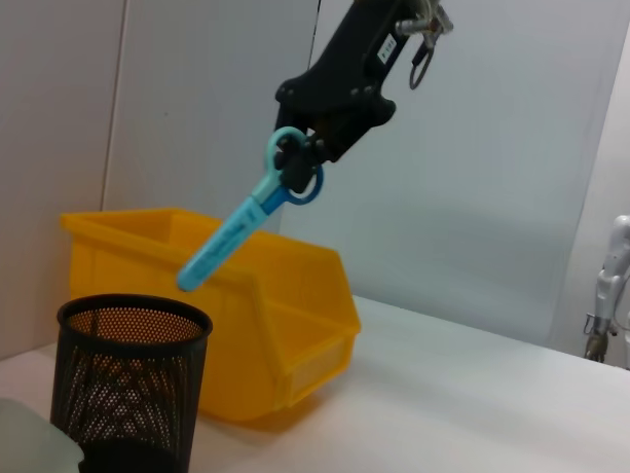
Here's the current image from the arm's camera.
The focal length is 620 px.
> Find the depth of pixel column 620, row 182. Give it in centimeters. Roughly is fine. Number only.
233
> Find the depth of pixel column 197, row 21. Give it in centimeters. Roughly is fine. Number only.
63
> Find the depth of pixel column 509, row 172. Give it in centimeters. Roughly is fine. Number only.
82
